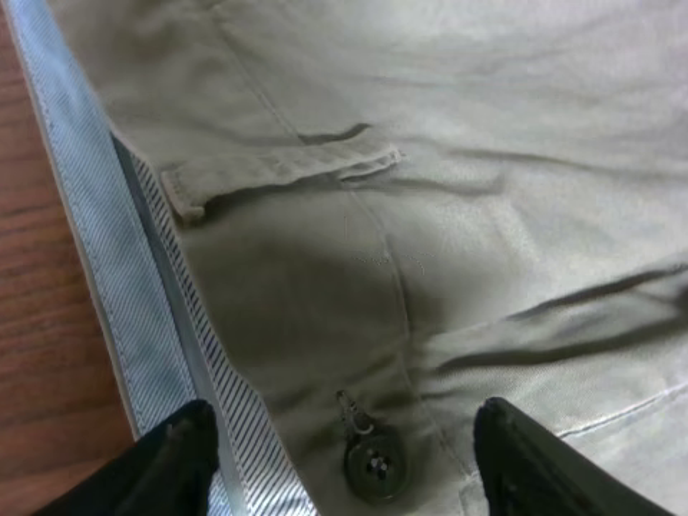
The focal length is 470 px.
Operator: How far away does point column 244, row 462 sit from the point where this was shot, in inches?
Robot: 5
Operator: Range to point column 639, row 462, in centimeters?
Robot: 14
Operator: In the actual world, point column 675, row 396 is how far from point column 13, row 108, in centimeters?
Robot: 22
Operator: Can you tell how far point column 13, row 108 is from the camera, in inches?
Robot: 5
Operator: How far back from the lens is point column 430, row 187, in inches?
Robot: 6
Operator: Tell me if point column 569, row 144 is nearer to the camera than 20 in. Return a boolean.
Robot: true
